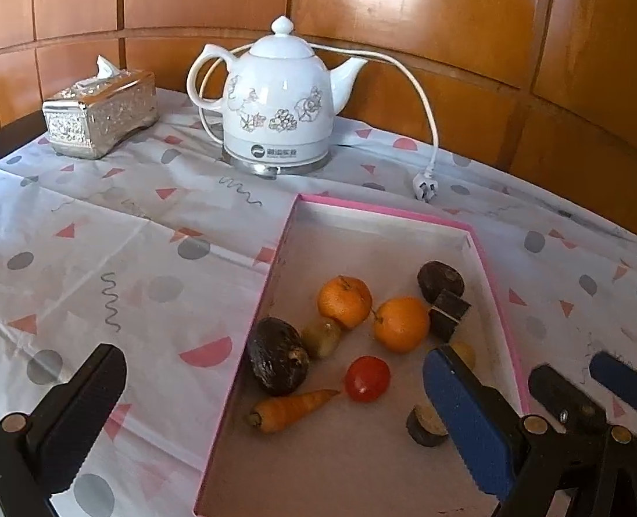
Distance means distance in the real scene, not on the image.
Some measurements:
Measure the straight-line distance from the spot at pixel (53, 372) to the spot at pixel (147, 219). 190 mm
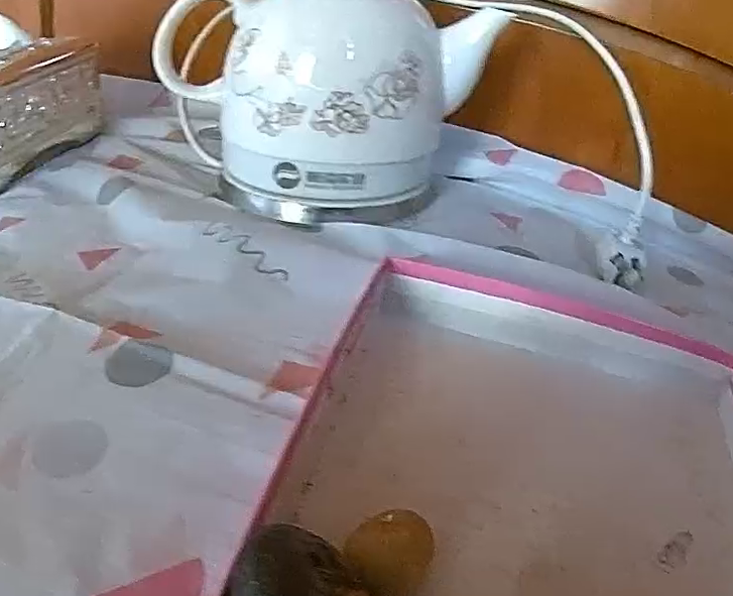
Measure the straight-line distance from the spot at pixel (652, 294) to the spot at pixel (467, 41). 204 mm
